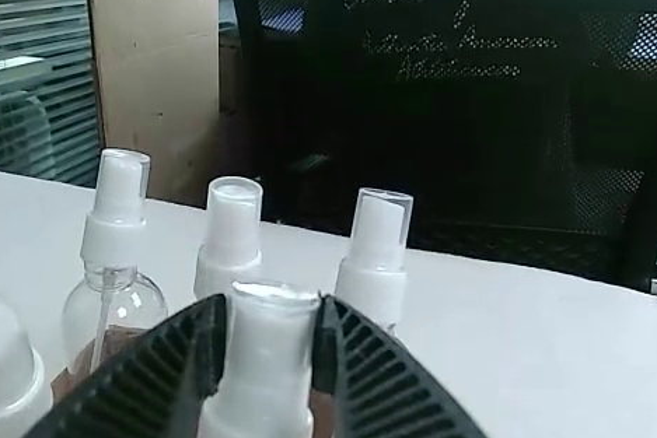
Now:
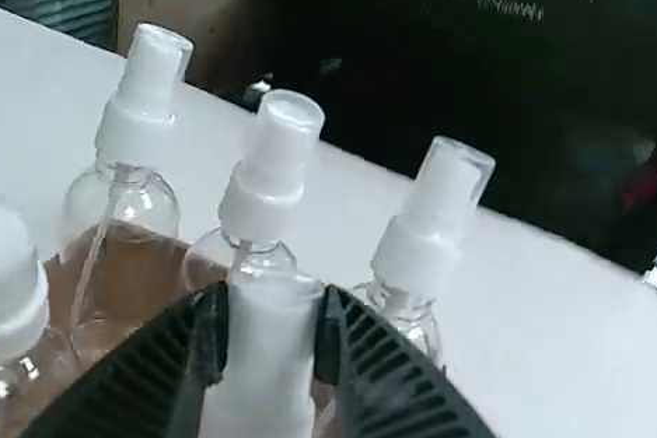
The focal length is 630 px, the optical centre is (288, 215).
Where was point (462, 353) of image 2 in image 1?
hidden
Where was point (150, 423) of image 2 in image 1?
on the gripper
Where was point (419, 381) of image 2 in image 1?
on the gripper
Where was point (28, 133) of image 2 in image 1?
[34, 273]
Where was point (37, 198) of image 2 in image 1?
[47, 328]
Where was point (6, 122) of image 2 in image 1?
[12, 267]
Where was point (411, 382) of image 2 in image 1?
on the gripper
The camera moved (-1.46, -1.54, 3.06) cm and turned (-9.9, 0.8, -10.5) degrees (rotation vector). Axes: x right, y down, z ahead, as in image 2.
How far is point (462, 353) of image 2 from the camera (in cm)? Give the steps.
Match in image 1: hidden, so can't triangulate
Depth by eye ≈ 29.5 cm
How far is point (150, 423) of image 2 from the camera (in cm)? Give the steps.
Match in image 1: it moves with the camera, so can't triangulate
Depth by eye ≈ 9.4 cm
